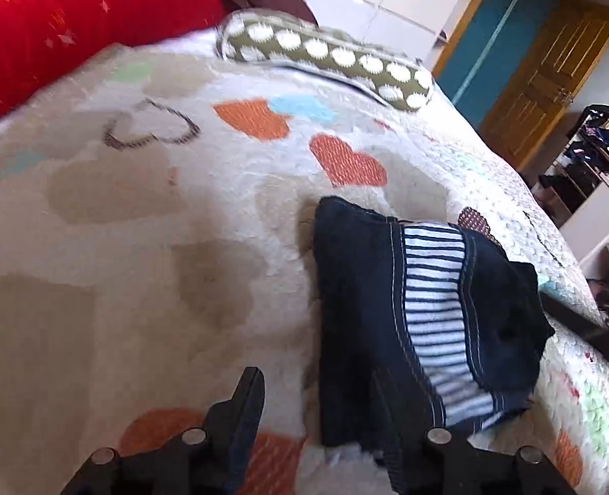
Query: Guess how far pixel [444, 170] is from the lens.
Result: Approx. 40.1 cm.
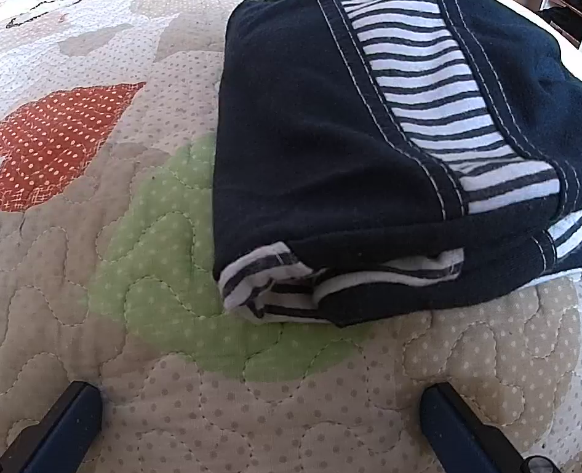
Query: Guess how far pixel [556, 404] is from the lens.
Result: Approx. 9.2 cm.
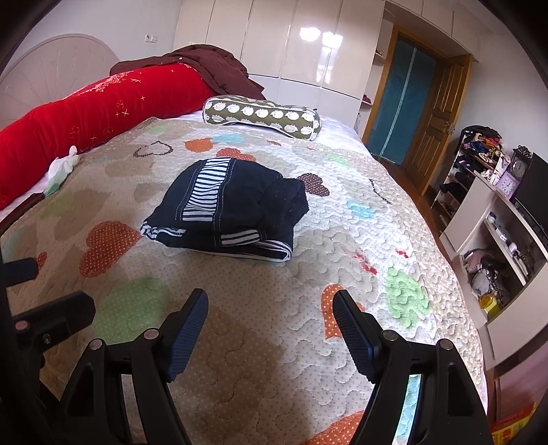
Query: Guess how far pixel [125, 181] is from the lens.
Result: Approx. 30.0 cm.
